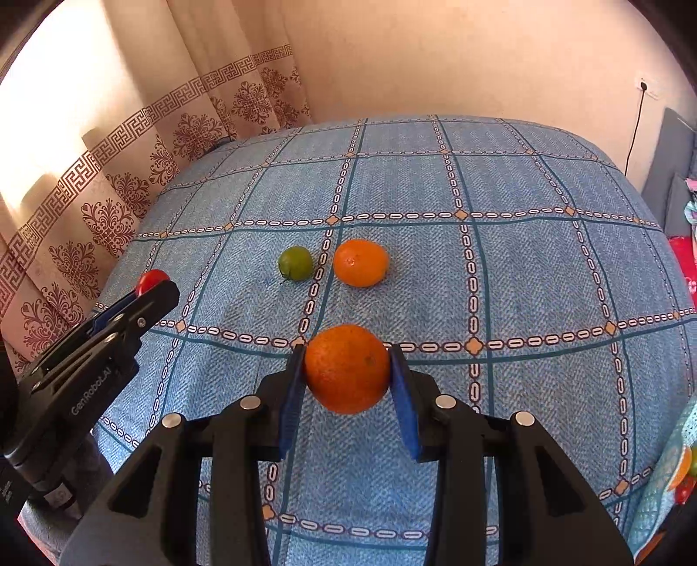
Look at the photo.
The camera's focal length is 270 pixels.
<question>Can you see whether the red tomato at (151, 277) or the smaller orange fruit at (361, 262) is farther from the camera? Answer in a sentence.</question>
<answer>For the red tomato at (151, 277) versus the smaller orange fruit at (361, 262), the deeper object is the smaller orange fruit.</answer>
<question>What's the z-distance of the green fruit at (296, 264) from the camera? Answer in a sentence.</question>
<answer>The green fruit at (296, 264) is at a depth of 0.211 m.</answer>
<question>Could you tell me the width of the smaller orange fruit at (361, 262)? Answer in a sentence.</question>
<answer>To grasp the smaller orange fruit at (361, 262), the gripper must open about 0.041 m.</answer>
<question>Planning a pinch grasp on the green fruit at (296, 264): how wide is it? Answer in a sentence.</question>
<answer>The estimated width of the green fruit at (296, 264) is 0.029 m.</answer>
